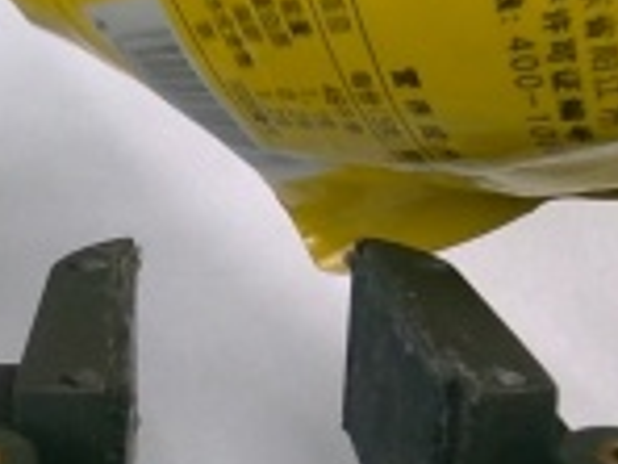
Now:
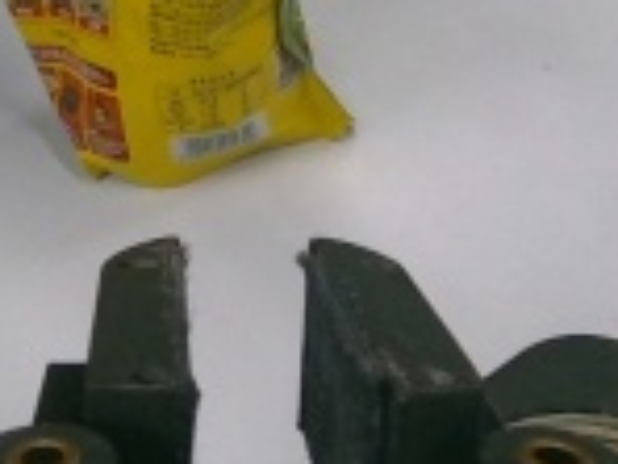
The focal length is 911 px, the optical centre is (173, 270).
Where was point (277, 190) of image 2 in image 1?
[615, 263]
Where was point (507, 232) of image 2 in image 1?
out of view
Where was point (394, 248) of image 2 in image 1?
out of view
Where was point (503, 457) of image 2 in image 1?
on the gripper
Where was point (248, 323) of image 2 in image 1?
out of view
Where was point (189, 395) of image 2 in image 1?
on the gripper
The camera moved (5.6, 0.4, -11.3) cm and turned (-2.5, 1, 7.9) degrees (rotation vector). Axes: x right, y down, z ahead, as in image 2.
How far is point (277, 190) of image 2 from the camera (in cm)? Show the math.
Match in image 1: (615, 263)
Lens distortion: small
With the camera's turn undone = (615, 263) rotated by (2.5, -1, -7.9) degrees = (589, 164)
Parallax in x = 589 - 277 = 312 px
Pixels from centre = 589 - 173 = 416 px
Depth = (focal length · move right - pixels from centre · move ahead) / parallax = (911 · 5.6 - 416 · (-11.3)) / 312 = (5101.6 - (-4700.8)) / 312 = 9802.4 / 312 = 31.4 cm
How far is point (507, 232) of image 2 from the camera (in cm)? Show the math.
Match in image 1: out of view, so can't triangulate
Depth by eye ≈ 28.2 cm
